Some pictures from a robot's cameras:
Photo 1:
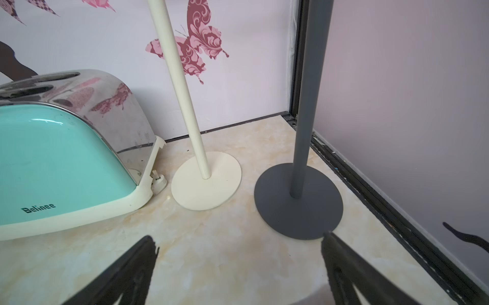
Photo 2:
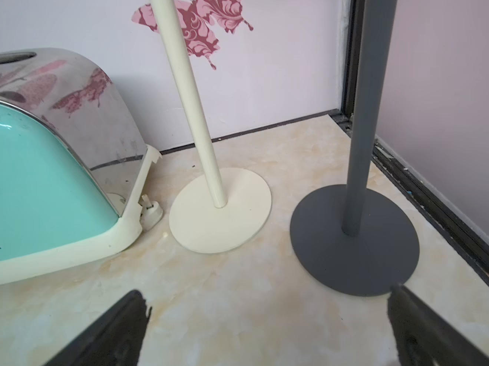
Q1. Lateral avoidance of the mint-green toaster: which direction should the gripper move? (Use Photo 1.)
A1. right

